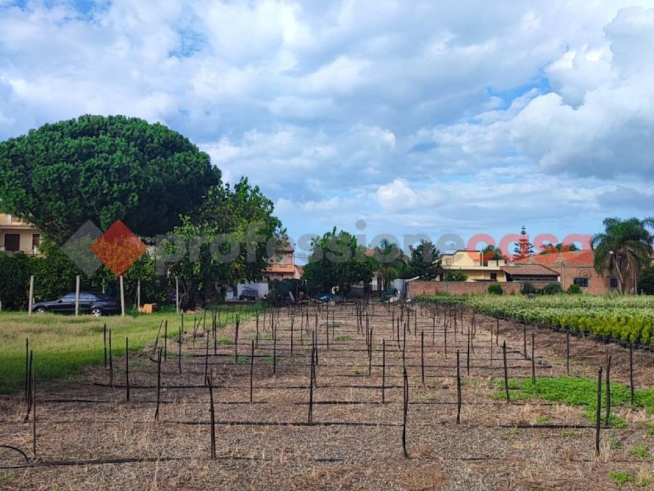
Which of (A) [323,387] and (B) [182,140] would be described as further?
(B) [182,140]

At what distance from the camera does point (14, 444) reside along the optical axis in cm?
585

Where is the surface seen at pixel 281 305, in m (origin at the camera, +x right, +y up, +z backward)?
(-2.36, -3.16, -31.58)

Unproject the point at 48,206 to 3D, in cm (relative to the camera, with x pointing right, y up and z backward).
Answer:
(-1226, 173, -2656)

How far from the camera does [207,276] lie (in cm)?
2511

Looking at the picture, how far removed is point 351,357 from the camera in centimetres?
1245

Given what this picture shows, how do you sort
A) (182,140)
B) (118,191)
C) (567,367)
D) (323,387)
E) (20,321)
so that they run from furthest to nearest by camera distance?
(182,140), (118,191), (20,321), (567,367), (323,387)

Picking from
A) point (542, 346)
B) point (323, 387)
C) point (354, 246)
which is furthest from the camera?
point (354, 246)

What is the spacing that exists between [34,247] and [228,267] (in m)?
17.6

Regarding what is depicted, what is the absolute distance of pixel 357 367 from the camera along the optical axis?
1078 cm

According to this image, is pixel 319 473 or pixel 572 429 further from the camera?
pixel 572 429

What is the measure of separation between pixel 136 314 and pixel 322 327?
7.56 metres

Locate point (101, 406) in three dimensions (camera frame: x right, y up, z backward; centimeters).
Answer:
(-281, -200, -751)

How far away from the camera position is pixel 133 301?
26250mm

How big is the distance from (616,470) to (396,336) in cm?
1115

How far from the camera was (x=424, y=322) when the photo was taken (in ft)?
71.2

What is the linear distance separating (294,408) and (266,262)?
2219 cm

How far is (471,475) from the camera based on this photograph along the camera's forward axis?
5.08m

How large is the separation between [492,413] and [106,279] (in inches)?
804

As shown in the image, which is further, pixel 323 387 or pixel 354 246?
pixel 354 246

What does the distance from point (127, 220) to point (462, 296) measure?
59.4ft

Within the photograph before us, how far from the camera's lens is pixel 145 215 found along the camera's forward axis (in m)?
28.0

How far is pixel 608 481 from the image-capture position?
5.02 metres
